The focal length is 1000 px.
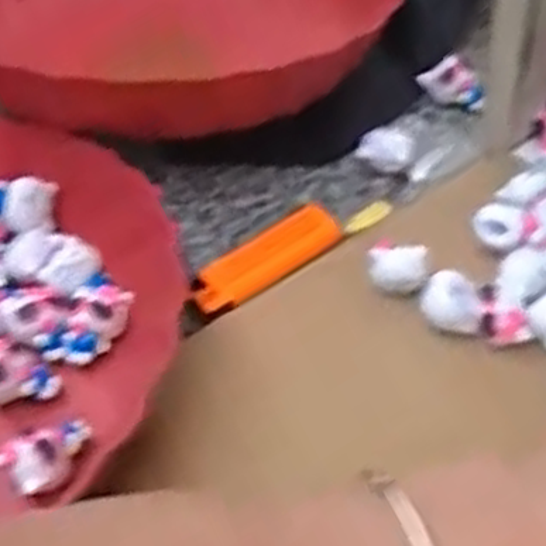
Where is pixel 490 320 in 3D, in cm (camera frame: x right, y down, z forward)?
(8.8, 1.9, 40.4)

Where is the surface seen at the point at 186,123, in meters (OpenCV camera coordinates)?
(-0.039, -0.068, 0.448)

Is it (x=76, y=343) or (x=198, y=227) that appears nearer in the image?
(x=76, y=343)

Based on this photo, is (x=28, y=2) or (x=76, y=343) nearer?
(x=76, y=343)

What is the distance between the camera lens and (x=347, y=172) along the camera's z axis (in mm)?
500

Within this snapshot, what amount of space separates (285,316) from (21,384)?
0.115 m

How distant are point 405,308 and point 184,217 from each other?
12.5 centimetres

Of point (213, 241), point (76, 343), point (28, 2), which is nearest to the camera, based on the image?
point (76, 343)

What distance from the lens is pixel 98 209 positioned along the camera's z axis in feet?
1.516

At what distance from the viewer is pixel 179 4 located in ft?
2.020

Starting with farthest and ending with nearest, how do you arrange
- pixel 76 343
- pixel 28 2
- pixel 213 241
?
pixel 28 2, pixel 213 241, pixel 76 343

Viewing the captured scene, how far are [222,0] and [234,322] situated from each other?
263mm

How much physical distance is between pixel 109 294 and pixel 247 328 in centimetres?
6.2

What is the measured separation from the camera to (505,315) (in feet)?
1.323

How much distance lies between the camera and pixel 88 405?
430 mm

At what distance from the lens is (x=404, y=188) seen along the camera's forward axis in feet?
1.600

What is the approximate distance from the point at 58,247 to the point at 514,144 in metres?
0.221

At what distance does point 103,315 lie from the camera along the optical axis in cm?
43.4

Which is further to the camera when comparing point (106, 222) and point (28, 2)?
point (28, 2)

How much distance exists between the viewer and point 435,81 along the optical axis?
1.700 feet

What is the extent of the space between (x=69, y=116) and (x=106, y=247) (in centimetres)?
6.2

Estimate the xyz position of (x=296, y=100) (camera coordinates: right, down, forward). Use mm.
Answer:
(11, -81, 462)

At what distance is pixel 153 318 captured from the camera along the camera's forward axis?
0.443m
